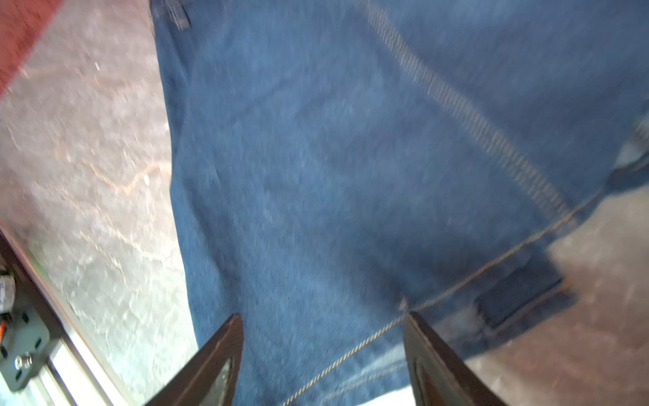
The distance between the lens and the cloth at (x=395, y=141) is 7 inches.
I need to move sideways to line up with the cloth, and the move is 2 inches to the right.
Seen from the wrist camera, the cloth sits off the gripper axis vertically, at 2 inches up.
